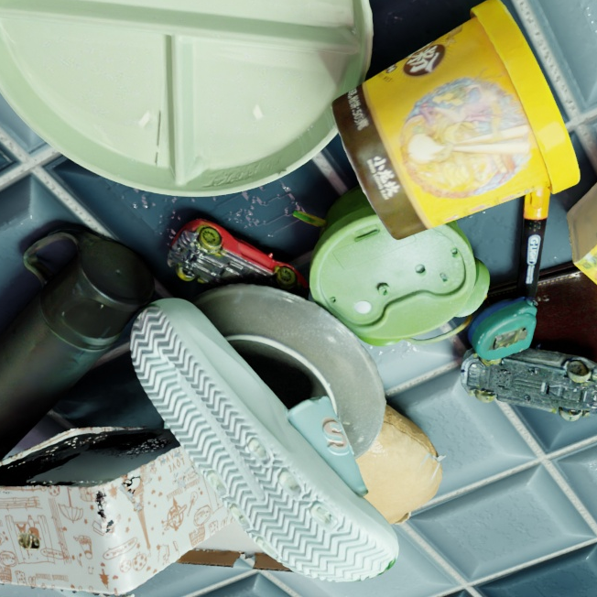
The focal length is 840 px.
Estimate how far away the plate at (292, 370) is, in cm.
63.0
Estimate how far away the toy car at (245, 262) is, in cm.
61.4
